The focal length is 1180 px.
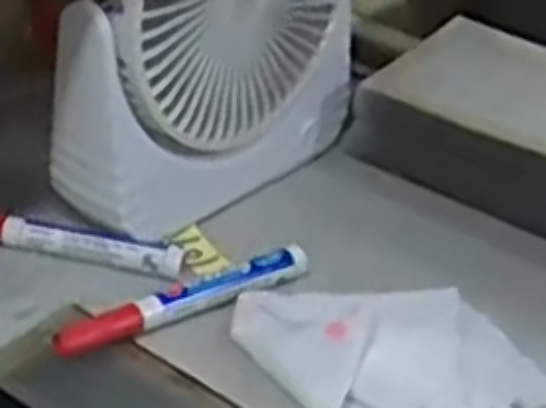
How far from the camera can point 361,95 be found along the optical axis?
733mm

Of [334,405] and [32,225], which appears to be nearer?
[334,405]

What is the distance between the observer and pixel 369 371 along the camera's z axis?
0.553 m

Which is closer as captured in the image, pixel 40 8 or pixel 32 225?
pixel 32 225

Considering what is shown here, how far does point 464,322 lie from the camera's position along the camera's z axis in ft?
1.990

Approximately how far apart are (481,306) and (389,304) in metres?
0.056

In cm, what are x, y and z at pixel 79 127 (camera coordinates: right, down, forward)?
(-10.1, -4.0, 61.1)

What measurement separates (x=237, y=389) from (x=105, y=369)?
0.063m

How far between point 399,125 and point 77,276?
212mm

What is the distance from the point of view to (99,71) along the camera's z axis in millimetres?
584

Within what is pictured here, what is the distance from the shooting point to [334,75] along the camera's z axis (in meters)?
0.735

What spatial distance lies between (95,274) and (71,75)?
0.351 ft

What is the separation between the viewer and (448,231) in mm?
677

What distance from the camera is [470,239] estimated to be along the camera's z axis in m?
0.671

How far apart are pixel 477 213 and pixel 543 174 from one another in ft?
0.173

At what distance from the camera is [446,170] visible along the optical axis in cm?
71.3

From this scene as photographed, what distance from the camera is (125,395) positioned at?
1.805ft

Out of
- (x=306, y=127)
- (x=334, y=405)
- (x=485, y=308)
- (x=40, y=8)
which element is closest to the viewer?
(x=334, y=405)

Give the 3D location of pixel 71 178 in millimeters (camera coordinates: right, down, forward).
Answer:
(-108, -14, 630)

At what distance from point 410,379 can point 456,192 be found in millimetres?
191

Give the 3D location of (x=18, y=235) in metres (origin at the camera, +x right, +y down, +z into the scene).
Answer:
(-0.137, 0.017, 0.629)

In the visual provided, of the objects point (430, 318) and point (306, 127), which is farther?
point (306, 127)

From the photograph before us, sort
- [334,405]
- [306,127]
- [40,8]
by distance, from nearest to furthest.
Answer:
[334,405] → [306,127] → [40,8]
